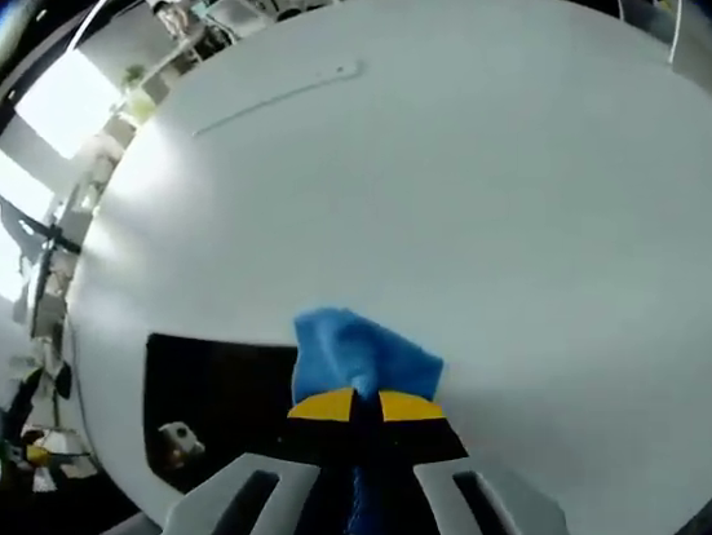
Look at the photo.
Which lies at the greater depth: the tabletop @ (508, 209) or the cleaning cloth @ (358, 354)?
tabletop

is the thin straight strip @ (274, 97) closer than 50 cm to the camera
Yep

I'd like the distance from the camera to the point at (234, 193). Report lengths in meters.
0.262

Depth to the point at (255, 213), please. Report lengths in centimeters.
23.9

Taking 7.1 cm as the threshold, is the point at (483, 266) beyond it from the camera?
Yep

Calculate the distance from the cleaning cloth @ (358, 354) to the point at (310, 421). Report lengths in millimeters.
40

